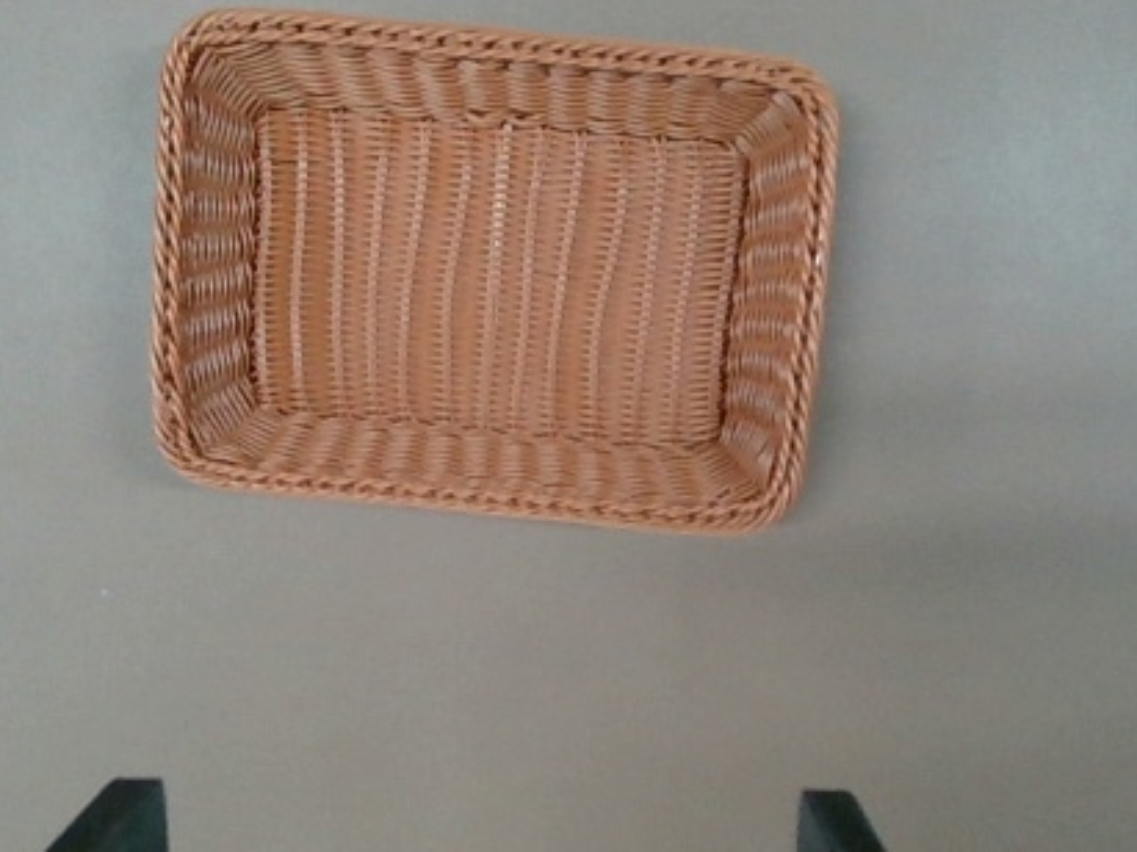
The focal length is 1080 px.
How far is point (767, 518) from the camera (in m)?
0.570
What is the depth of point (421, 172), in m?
0.601
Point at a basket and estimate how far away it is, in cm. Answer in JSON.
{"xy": [502, 272], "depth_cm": 60.8}
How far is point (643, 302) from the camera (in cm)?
60.9
